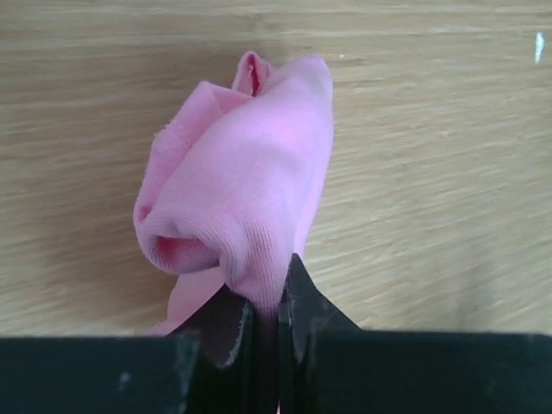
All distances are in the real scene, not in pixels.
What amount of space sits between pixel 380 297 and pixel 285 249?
31.6 centimetres

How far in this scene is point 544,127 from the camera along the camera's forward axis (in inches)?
18.62

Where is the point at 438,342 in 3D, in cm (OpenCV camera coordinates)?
(1.2, 1.0, 3.4)

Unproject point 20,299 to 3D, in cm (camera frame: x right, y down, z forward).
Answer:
(-15.7, 5.6, 27.5)

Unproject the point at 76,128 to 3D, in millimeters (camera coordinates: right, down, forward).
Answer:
(-121, -47, 271)

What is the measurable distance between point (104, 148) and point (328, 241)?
0.189 meters

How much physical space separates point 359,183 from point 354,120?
5.3 centimetres

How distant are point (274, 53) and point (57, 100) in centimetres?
14.7

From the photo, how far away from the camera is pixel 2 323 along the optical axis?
274mm

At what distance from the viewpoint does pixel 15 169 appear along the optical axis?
0.855 ft

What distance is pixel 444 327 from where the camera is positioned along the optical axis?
18.18 inches

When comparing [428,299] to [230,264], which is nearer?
[230,264]

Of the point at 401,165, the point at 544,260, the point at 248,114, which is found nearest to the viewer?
the point at 248,114

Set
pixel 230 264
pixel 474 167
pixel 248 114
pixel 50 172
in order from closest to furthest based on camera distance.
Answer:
pixel 230 264 < pixel 248 114 < pixel 50 172 < pixel 474 167

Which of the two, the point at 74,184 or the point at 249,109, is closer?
the point at 249,109

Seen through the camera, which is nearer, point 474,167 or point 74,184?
point 74,184

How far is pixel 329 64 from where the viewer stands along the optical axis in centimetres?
34.0

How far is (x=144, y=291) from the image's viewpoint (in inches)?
12.21

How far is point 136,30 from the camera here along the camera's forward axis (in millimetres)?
276

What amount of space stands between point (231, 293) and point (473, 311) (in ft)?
1.468

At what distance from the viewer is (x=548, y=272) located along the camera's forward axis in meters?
0.528

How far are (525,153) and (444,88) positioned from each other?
0.141 meters

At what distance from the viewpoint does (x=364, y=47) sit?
1.154 ft
